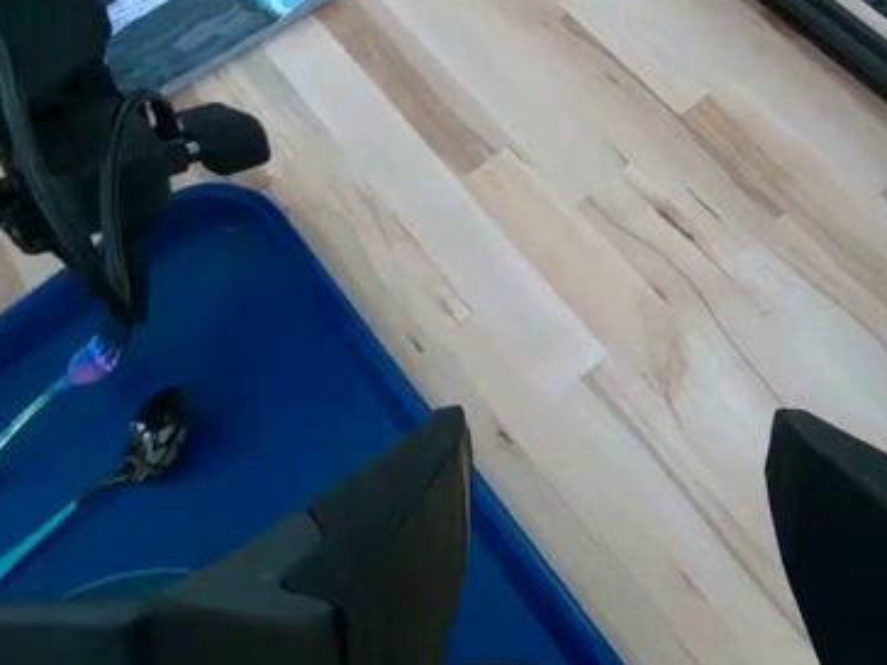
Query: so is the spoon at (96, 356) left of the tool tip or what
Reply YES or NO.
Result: YES
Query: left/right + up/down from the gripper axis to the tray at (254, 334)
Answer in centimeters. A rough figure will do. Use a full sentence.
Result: The alignment correction needed for the tray at (254, 334) in the gripper's frame is 19 cm to the left and 12 cm down.
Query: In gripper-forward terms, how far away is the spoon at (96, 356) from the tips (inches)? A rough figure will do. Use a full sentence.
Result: The approach depth from the fingertips to the spoon at (96, 356) is about 13 in.
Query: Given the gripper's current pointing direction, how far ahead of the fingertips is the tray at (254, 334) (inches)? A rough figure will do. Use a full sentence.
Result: The remaining forward travel before the fingers are even with the tray at (254, 334) is 14 in.
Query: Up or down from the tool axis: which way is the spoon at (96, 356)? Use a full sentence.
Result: To aim directly at the spoon at (96, 356), the end effector must shift, in its own frame, down.
